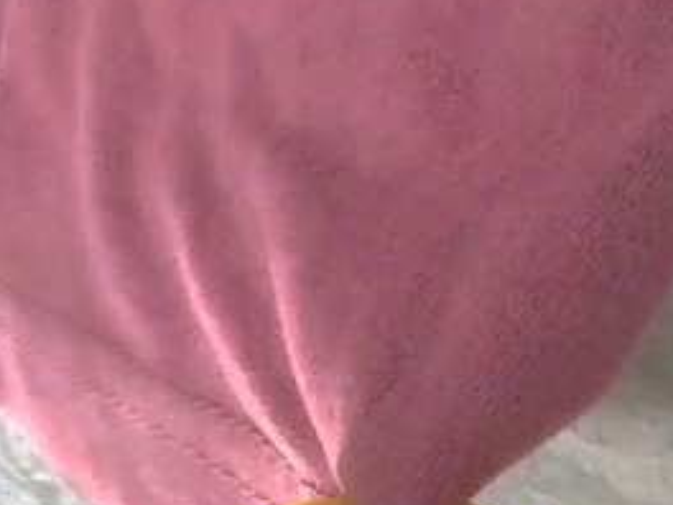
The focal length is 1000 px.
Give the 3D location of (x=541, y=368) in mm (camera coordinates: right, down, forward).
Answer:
(21, 12, 101)

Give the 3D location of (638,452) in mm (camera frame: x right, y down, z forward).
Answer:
(35, 23, 117)

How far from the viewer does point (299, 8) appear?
13.1 cm

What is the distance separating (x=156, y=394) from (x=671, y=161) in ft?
0.298

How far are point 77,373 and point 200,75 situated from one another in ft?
0.186

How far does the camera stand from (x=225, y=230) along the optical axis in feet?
0.473

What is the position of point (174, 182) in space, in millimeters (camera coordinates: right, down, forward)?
(-24, -11, 150)

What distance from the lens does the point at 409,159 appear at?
0.123 metres

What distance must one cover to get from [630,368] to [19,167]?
110 millimetres

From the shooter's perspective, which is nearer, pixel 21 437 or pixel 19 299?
pixel 19 299

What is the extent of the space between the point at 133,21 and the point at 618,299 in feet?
0.283

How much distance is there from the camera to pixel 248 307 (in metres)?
0.141

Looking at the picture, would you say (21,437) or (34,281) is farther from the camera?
(21,437)

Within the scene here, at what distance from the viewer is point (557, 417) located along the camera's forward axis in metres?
0.101

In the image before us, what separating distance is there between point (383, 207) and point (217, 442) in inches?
1.94

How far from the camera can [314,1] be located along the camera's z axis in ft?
0.424

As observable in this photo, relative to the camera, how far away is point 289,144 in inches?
5.31

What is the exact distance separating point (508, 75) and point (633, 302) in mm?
30

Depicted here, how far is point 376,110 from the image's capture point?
12.6cm

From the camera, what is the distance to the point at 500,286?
0.107 meters
